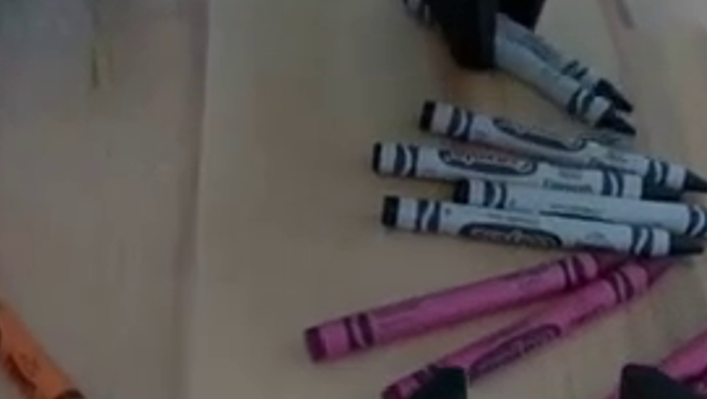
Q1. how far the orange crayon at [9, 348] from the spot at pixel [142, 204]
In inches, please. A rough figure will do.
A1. 2 inches

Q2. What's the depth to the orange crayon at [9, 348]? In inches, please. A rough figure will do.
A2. 8 inches

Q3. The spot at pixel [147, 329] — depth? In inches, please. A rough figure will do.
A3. 8 inches

